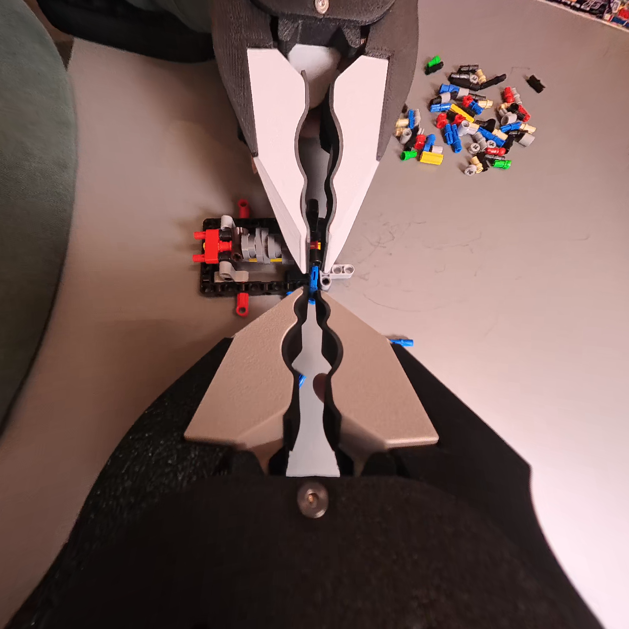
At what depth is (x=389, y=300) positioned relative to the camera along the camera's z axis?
0.622ft

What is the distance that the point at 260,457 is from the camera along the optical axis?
0.071 metres

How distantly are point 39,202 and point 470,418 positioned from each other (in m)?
0.267

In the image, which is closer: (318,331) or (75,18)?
(318,331)

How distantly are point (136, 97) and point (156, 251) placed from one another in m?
0.144

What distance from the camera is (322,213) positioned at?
20.5cm

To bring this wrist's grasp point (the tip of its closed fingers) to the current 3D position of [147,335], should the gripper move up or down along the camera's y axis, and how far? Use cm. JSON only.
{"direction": "down", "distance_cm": 2.9}

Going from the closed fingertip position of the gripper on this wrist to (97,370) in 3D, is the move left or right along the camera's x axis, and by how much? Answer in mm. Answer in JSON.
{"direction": "left", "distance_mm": 144}

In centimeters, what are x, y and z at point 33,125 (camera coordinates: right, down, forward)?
(-18.7, -12.6, 17.5)

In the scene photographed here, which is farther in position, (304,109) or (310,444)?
(310,444)

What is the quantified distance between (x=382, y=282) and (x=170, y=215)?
169 mm

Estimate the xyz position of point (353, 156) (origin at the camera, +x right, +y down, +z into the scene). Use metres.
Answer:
(0.020, -0.080, 0.133)

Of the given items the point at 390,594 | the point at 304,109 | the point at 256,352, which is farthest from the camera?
the point at 304,109

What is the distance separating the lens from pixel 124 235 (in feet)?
0.646

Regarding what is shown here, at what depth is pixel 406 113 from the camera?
22.4 cm

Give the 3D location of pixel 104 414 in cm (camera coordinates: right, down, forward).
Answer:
(-13.5, 6.4, 17.0)

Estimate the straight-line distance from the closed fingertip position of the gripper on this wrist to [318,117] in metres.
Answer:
0.110

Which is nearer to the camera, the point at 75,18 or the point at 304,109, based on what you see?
the point at 304,109

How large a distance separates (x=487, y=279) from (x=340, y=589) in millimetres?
209

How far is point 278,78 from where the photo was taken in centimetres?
11.9

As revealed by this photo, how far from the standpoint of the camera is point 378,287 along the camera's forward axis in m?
0.192

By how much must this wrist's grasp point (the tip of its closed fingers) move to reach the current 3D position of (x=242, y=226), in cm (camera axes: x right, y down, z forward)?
(-4.9, -4.6, 2.8)

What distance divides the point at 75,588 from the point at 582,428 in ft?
0.824

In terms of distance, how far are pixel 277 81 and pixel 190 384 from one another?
134 millimetres

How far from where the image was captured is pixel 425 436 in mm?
64

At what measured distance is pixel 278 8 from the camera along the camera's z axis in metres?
0.108

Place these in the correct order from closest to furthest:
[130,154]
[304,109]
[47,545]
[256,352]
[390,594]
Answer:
[390,594], [256,352], [304,109], [47,545], [130,154]
